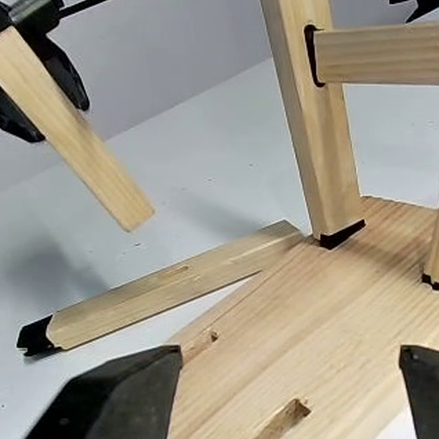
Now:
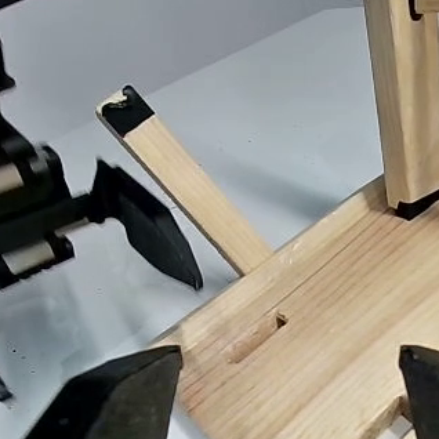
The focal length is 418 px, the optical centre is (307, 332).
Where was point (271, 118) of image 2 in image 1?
[229, 157]
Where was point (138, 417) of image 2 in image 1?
on the gripper
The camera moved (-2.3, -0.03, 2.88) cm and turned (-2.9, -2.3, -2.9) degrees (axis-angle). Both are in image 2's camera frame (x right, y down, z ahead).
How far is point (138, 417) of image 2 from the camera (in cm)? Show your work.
In image 1: it moves with the camera, so can't triangulate
Estimated depth ~ 8.0 cm
